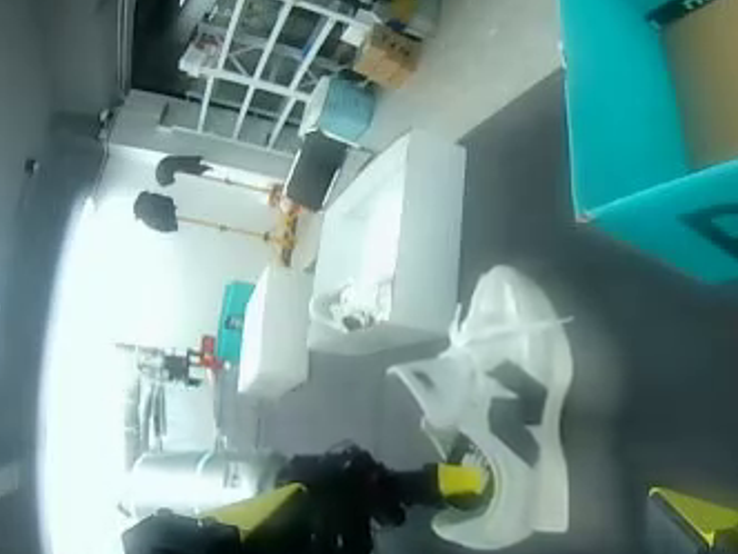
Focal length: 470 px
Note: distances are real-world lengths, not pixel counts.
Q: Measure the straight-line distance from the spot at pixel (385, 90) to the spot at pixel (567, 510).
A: 3731 mm
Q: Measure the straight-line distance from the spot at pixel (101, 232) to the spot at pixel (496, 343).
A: 4896 mm
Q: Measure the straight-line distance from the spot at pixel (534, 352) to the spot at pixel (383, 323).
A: 232 mm
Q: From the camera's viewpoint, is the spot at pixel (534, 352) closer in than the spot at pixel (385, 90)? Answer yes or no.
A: yes
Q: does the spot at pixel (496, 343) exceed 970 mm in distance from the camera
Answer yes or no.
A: no
